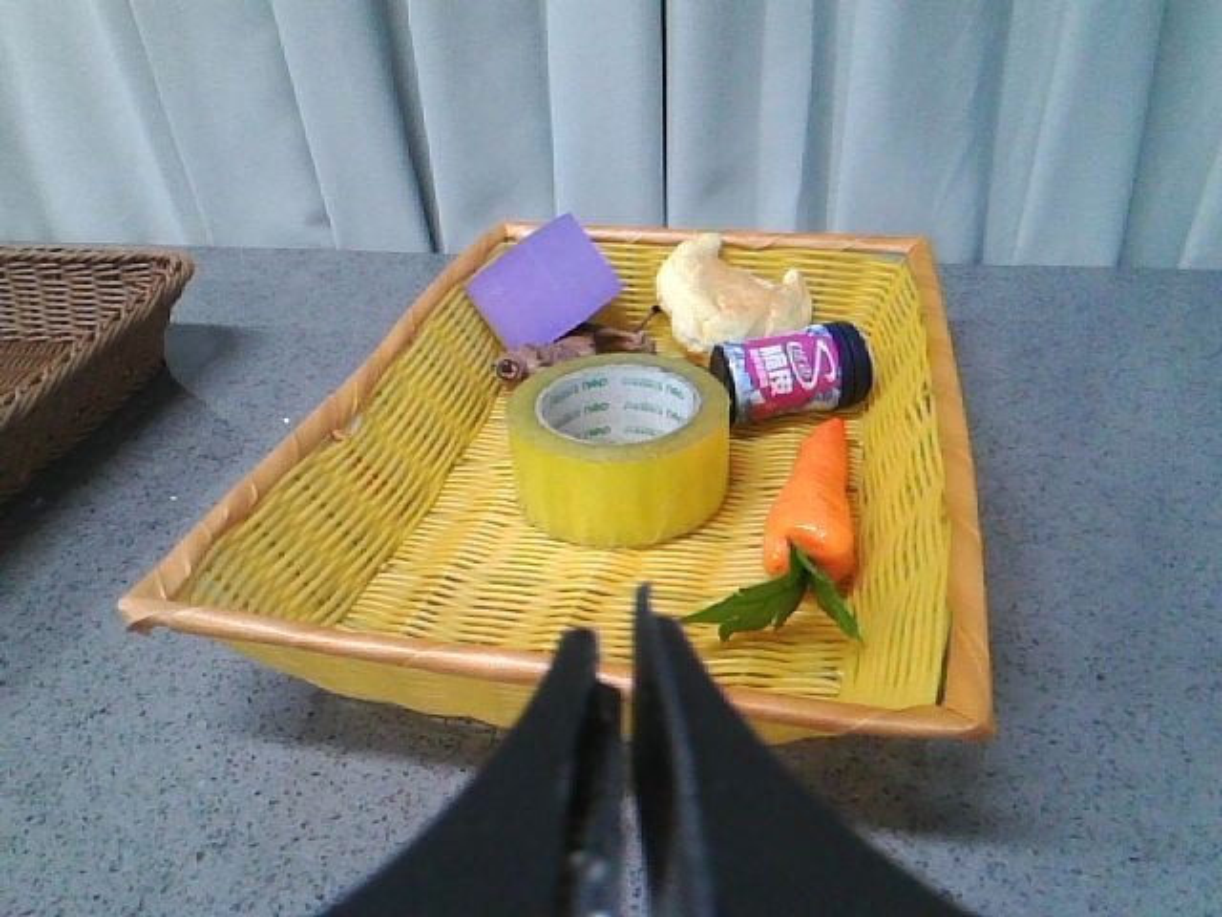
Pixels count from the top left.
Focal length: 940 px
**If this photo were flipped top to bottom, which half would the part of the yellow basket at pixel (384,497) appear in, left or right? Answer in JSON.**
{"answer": "left"}

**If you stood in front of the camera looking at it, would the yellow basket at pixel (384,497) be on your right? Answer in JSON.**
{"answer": "yes"}

